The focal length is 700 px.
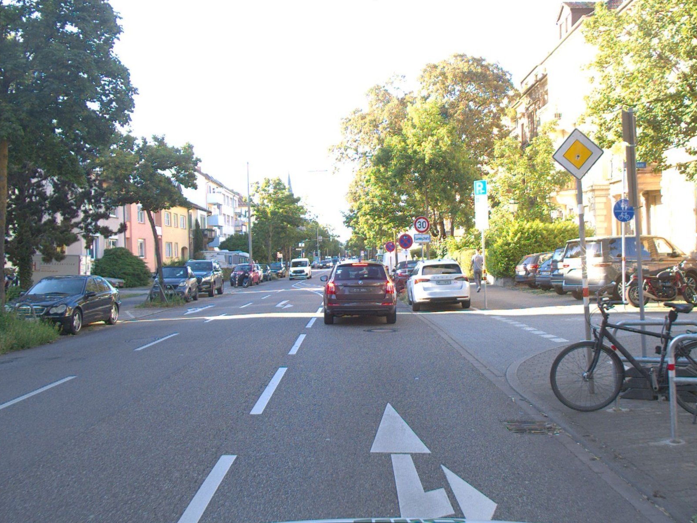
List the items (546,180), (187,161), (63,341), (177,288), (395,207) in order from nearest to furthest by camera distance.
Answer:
(63,341) → (187,161) → (177,288) → (546,180) → (395,207)

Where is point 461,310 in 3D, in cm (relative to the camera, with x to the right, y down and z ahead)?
(326, 134, 2019)

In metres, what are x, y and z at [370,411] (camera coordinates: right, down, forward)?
(0.23, 1.50, 7.39)

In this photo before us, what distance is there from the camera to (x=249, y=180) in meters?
54.4

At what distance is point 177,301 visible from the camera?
2931 centimetres

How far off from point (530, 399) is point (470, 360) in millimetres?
3009

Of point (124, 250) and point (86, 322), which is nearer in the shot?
point (86, 322)

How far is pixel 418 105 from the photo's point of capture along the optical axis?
2671cm

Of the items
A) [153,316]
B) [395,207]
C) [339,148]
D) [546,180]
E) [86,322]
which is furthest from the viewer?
[339,148]

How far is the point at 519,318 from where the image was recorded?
16998 mm

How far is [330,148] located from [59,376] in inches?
1620

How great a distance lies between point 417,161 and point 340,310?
10161 millimetres

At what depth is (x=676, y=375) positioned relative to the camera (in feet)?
21.6

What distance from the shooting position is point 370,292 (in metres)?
15.7

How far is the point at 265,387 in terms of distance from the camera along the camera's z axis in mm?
8648

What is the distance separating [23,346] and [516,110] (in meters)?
50.8

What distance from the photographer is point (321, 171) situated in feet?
172

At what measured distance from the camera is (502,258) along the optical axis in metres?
32.3

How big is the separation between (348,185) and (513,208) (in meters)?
18.8

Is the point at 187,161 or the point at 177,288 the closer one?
the point at 187,161

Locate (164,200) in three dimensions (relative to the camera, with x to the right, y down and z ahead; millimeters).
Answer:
(-7911, -2491, 30440)

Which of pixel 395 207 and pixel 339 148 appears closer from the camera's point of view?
pixel 395 207

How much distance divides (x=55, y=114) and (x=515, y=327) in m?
10.6
